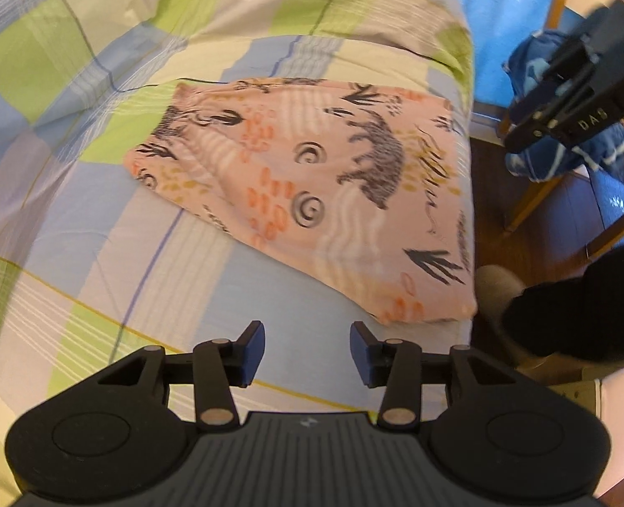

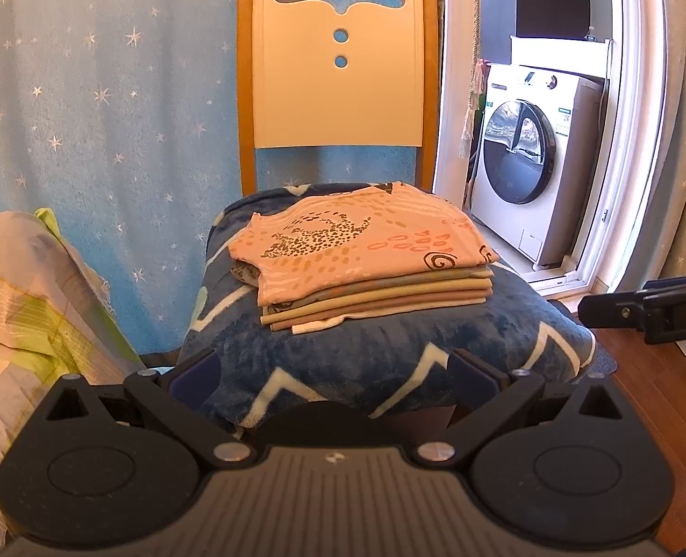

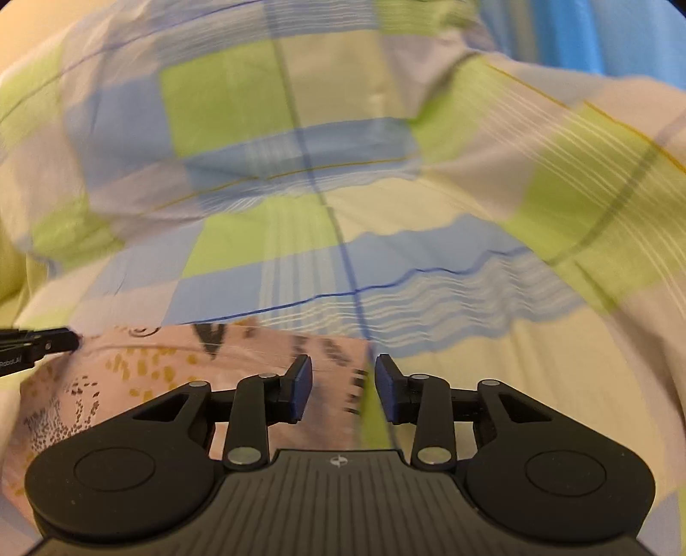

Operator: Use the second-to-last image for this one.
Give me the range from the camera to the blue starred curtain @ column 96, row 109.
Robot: approximately 45.2 cm
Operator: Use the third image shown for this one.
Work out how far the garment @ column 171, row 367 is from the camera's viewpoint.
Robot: approximately 17.7 cm
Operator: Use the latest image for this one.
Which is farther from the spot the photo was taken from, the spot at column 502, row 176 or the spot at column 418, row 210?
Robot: the spot at column 418, row 210
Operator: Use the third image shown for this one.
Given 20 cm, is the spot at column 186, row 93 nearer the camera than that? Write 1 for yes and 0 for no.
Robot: 0
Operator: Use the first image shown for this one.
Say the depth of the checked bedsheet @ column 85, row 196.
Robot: approximately 31.8 cm
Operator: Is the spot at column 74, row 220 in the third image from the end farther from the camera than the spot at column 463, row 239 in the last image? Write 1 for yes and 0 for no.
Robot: 1
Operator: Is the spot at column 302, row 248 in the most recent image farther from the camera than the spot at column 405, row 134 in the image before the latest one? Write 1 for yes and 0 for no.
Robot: 0
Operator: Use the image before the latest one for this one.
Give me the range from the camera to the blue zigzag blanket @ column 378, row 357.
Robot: approximately 33.1 cm
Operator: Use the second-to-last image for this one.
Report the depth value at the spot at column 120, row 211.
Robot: approximately 56.7 cm
